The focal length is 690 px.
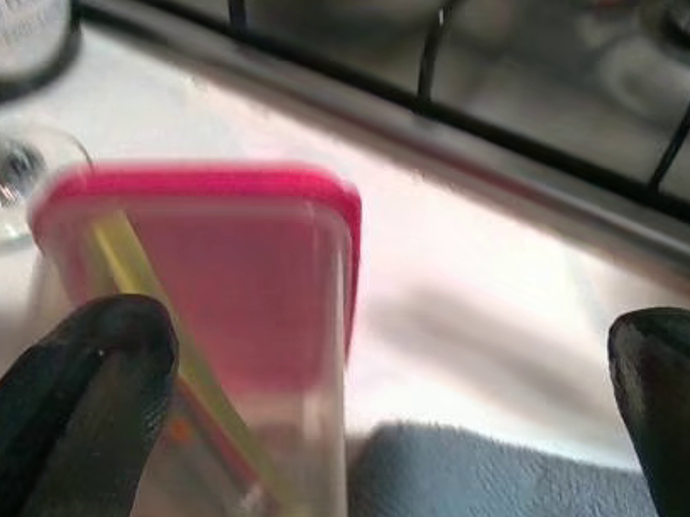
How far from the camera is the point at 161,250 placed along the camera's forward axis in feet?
0.447

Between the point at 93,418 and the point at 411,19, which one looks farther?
the point at 411,19

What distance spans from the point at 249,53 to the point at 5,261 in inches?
5.29

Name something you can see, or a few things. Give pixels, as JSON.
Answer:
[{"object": "box", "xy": [237, 352]}]

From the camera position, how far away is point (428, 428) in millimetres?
191

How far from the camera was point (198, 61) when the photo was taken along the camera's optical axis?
1.021ft

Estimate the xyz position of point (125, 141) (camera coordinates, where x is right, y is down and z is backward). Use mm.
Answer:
(-90, -48, -280)

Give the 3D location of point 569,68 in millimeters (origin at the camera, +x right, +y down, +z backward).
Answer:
(100, -85, -305)

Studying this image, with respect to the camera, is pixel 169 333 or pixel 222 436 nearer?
pixel 169 333

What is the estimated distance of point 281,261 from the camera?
5.56 inches

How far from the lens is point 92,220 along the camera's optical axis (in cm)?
13.2

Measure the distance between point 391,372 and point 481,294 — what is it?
0.046 metres

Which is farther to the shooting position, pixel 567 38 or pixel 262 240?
pixel 567 38

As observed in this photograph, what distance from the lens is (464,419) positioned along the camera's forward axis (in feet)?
0.679

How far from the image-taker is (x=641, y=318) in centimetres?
9.5

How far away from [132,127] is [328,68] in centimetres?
8.6

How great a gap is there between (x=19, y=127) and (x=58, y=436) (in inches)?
9.66

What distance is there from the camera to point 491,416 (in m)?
0.208
